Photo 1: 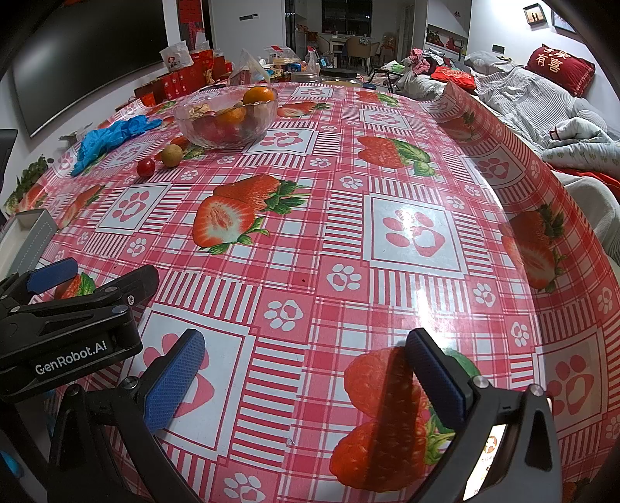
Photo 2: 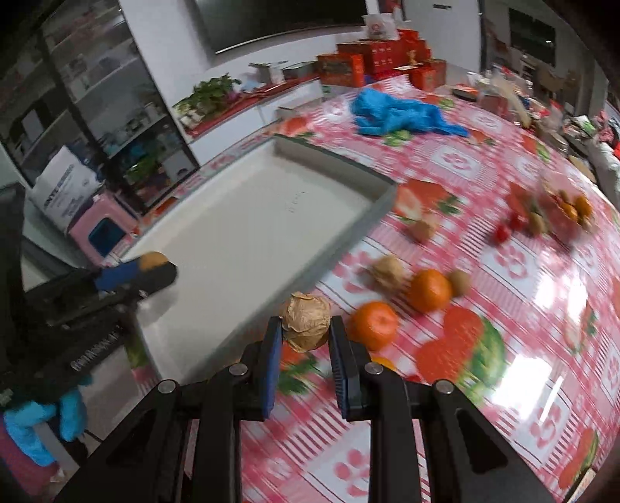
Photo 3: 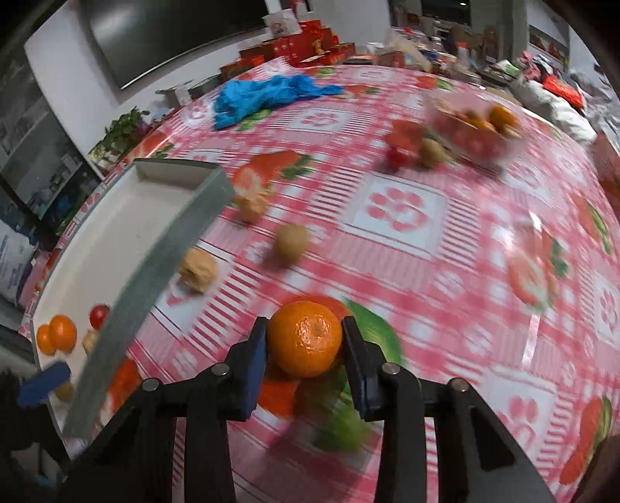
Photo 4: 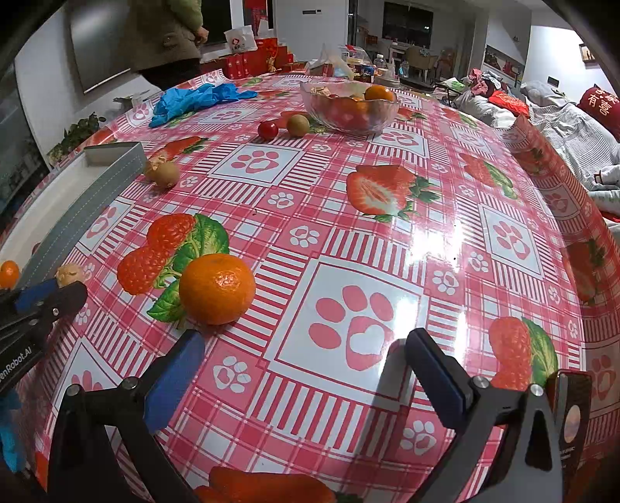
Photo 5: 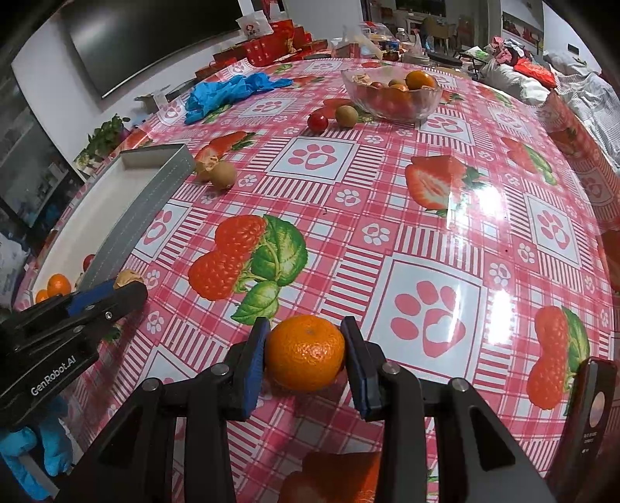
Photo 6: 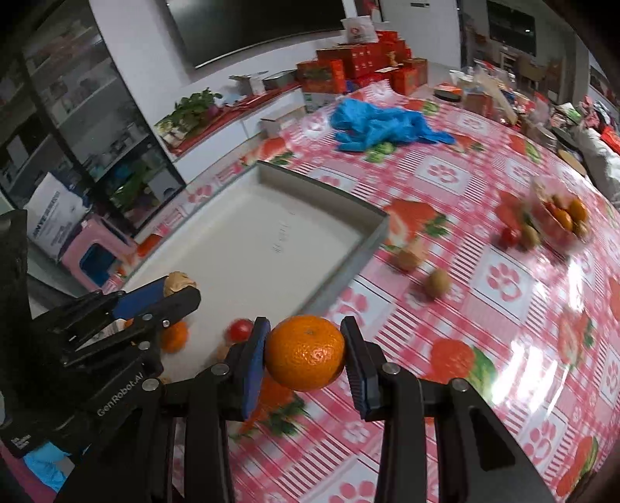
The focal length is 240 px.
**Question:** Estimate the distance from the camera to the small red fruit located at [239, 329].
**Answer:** 19.3 centimeters

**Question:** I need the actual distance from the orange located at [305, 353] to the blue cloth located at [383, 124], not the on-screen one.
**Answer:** 36.8 centimeters

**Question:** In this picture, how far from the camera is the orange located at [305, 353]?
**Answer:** 9.2 centimeters

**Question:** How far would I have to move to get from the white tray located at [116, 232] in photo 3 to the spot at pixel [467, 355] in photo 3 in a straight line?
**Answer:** 35.7 centimeters

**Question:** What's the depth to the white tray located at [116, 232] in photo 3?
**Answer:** 22.5 centimeters

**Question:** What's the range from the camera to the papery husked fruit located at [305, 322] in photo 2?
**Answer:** 10.5 centimeters

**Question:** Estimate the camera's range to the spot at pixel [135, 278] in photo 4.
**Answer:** 13.4 centimeters

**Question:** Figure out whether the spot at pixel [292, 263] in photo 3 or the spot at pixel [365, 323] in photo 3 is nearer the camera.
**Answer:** the spot at pixel [365, 323] in photo 3

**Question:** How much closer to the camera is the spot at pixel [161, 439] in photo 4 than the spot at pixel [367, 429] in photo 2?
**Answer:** 6.3 centimeters

